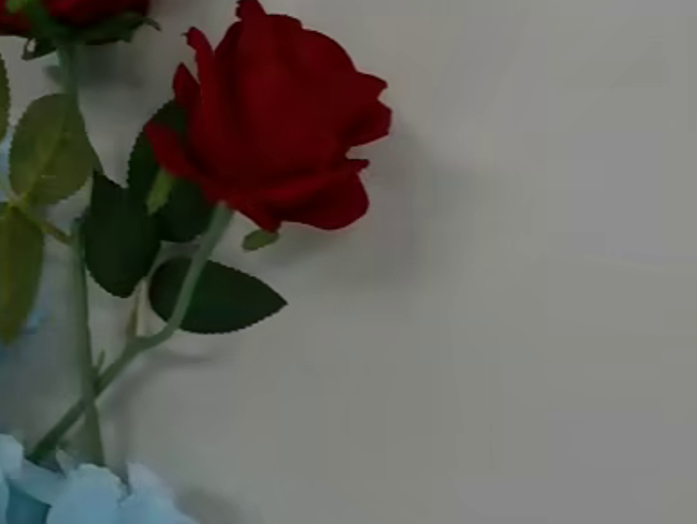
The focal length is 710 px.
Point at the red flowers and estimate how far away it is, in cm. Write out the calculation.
Pixel: (277, 112)
Edges: (228, 209), (324, 37)
Apparent span = √((324 - 228)² + (209 - 37)²) = 197 px
True span ≈ 6.2 cm
Depth = focal length × true span / apparent span = 710 × 6.2 / 197 = 22.3 cm
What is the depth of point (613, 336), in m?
0.248
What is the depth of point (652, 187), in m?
0.247
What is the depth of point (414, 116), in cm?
27.4
